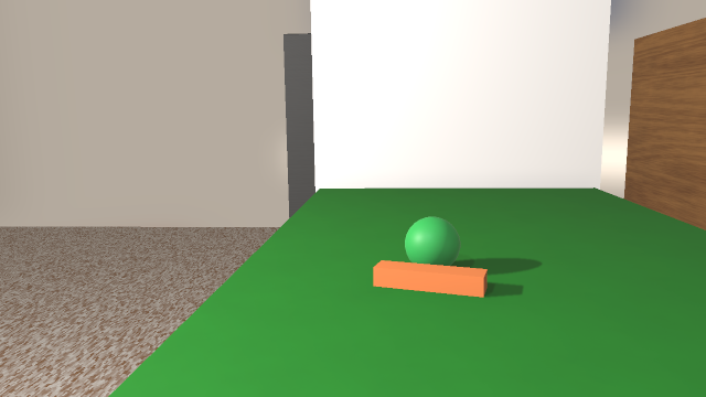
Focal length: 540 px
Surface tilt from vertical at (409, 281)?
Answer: about 0°
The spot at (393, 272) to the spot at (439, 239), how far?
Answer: about 3 inches
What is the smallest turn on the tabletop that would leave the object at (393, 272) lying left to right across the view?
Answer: about 20°
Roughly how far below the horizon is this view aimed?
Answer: about 9°
